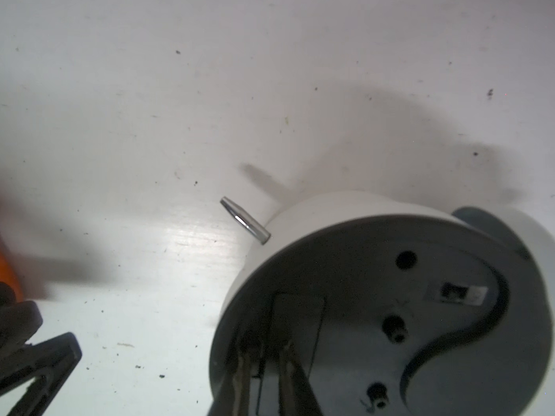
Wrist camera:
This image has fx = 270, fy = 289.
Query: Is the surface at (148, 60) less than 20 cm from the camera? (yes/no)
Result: Yes.
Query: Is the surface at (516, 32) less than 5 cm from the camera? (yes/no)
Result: No.
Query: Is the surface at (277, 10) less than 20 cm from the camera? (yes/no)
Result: Yes.
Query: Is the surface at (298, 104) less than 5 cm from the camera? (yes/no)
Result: No.
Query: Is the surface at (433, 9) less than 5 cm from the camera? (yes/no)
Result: No.
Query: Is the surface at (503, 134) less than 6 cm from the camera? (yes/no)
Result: No.
